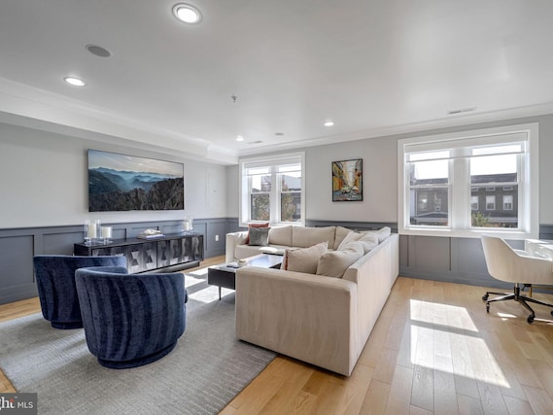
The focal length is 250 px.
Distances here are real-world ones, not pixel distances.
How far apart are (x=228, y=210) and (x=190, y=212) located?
3.79ft

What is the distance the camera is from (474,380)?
1.78 metres

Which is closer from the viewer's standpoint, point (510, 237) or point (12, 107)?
point (12, 107)

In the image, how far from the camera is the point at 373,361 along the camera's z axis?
2.02 meters

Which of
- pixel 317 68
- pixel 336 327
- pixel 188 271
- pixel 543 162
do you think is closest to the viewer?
pixel 336 327

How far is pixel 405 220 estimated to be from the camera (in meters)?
4.34

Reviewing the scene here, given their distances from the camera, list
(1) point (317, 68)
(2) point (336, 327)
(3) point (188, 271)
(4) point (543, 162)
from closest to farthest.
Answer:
(2) point (336, 327), (1) point (317, 68), (4) point (543, 162), (3) point (188, 271)

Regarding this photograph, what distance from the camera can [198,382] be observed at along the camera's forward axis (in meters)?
1.78

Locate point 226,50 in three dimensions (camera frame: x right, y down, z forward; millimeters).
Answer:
(-419, -1337, 2151)

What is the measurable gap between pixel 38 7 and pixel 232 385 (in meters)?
2.85

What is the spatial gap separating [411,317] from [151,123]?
180 inches

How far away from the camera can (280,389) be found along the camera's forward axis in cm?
172

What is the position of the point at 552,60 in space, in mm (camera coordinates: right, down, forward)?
(2540, -1349, 2274)

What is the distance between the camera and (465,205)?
3.95 m

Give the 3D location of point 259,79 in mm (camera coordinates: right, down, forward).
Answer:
(-180, -1341, 2643)

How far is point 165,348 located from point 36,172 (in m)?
3.24

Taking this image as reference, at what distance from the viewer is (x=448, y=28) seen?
1.86 meters

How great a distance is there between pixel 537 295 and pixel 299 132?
167 inches

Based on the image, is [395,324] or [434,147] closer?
[395,324]

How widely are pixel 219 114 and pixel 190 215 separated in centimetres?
275

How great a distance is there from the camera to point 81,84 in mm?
2762

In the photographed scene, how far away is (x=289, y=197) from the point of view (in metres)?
5.78

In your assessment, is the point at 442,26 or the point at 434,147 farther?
the point at 434,147
